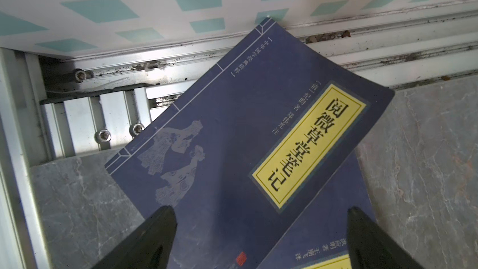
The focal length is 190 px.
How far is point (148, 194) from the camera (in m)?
0.146
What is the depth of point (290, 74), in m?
0.167
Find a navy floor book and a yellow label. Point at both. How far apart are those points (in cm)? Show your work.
Navy floor book: at (239, 154), depth ≈ 15.2 cm
Yellow label: at (288, 165), depth ≈ 14.3 cm
Gap in the image plane ≈ 3.8 cm
Depth gap = 15.2 - 14.3 = 0.9 cm
Distance = √(gap in the image plane² + depth gap²) = √(3.8² + 0.9²) = 3.9 cm
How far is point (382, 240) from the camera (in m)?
0.070
